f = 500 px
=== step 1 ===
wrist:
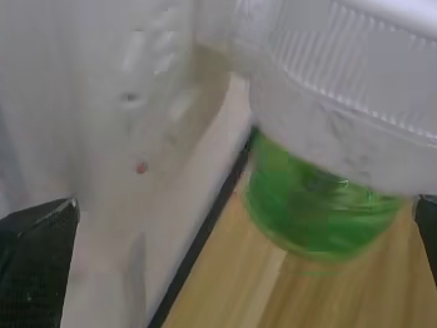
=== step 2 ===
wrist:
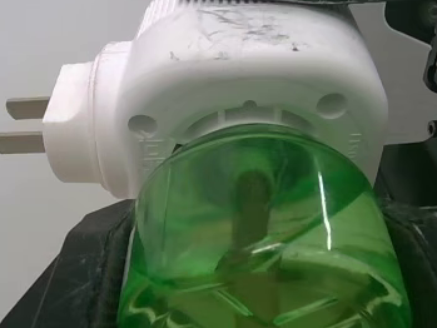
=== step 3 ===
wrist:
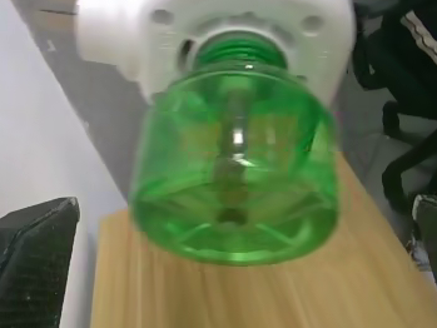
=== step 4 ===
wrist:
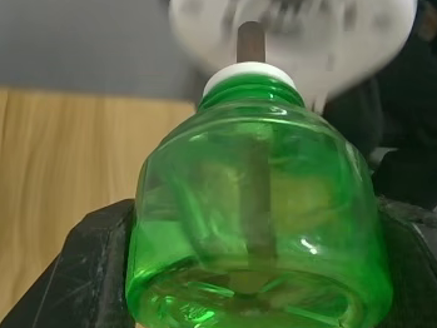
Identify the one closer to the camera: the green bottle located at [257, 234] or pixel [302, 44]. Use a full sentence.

Of the green bottle located at [257, 234] and pixel [302, 44], the lower depth value goes to the green bottle located at [257, 234].

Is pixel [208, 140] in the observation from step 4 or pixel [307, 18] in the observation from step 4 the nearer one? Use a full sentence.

Depth-wise, of pixel [208, 140] in the observation from step 4 and pixel [307, 18] in the observation from step 4, the nearer is pixel [208, 140] in the observation from step 4.

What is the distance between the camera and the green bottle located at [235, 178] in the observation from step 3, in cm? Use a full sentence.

The camera's distance to the green bottle located at [235, 178] in the observation from step 3 comes out to 9.6 cm.

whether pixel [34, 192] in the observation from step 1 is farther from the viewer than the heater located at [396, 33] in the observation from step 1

Yes.

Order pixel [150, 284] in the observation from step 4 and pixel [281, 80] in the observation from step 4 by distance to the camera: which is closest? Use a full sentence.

Between pixel [150, 284] in the observation from step 4 and pixel [281, 80] in the observation from step 4, the lens is nearest to pixel [150, 284] in the observation from step 4.

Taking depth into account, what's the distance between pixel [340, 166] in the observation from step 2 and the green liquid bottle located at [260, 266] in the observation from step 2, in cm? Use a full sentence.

Between pixel [340, 166] in the observation from step 2 and the green liquid bottle located at [260, 266] in the observation from step 2, the distance is 2.3 cm.

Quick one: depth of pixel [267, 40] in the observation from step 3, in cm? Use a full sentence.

From the lens, pixel [267, 40] in the observation from step 3 is about 12.0 cm away.

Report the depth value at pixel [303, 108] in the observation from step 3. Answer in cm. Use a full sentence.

The image puts pixel [303, 108] in the observation from step 3 at a depth of 10.5 cm.

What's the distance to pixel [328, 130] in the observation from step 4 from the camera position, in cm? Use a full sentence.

In camera coordinates, pixel [328, 130] in the observation from step 4 has a depth of 8.4 cm.

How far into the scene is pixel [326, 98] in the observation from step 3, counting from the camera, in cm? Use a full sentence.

Relative to the camera, pixel [326, 98] in the observation from step 3 sits at a depth of 13.7 cm.

